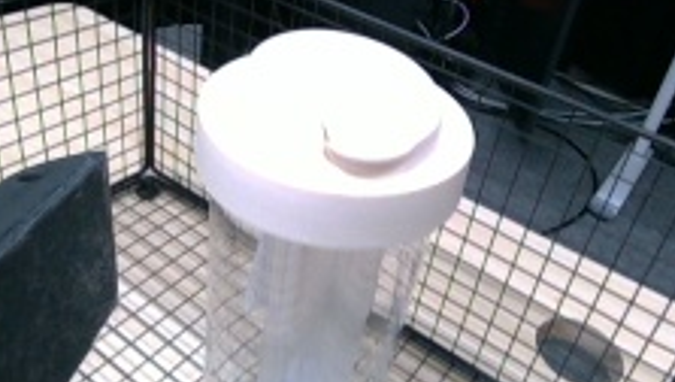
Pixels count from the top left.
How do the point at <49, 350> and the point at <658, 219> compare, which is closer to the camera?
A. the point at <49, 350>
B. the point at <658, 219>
A
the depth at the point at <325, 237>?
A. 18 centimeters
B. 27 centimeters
A
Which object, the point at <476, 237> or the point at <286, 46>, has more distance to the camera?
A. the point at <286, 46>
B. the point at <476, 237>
B
